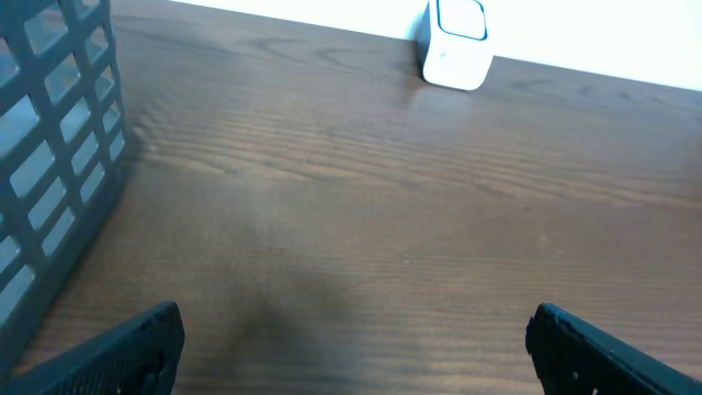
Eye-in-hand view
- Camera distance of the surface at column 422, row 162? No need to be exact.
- 37 cm
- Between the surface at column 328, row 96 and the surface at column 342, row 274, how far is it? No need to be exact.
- 24 cm
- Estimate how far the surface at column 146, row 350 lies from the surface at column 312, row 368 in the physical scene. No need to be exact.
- 15 cm
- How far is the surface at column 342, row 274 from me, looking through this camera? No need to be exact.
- 26 cm
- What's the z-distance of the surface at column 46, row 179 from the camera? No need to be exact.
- 17 cm
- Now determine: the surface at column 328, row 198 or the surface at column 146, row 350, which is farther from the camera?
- the surface at column 328, row 198
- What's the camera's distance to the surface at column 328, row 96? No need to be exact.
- 42 cm
